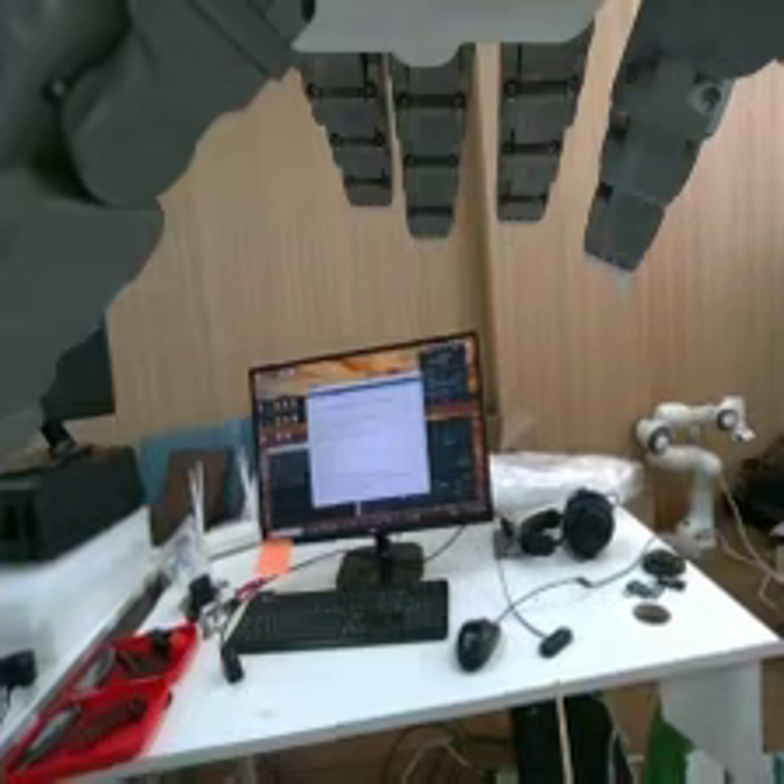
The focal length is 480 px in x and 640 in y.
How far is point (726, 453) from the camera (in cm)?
267.8
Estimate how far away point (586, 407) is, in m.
2.536
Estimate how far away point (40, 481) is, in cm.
102.8
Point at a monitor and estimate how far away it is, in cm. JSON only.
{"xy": [393, 439], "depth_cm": 107.5}
